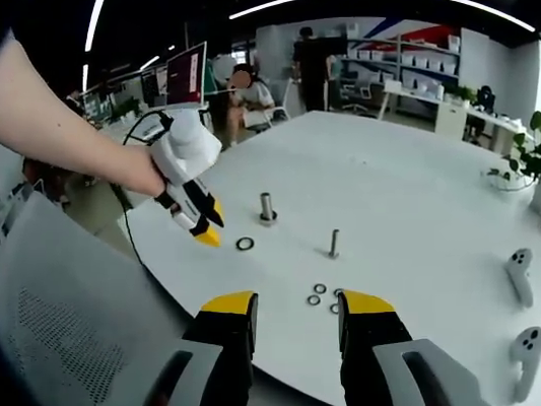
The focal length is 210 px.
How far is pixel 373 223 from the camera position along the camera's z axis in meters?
0.379

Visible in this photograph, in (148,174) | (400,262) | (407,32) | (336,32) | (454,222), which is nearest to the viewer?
(148,174)

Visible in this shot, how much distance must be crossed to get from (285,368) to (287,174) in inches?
18.25

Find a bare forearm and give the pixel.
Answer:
[59,127]

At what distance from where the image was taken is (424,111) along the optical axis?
3.433 meters

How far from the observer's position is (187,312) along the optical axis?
275mm

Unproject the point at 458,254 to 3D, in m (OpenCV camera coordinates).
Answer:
(0.341, 0.098, 0.273)

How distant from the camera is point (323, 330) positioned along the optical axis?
0.233m

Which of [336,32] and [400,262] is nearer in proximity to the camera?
[400,262]

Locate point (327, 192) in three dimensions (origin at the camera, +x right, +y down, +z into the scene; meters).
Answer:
(0.130, -0.024, 0.481)

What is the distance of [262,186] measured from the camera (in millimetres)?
531

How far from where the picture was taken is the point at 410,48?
10.155 feet

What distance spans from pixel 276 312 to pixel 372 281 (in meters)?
0.147

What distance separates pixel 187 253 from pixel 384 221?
0.381 meters

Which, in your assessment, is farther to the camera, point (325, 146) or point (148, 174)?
point (325, 146)

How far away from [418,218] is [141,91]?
20.081 feet

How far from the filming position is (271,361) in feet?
0.681

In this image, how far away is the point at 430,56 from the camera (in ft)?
9.391
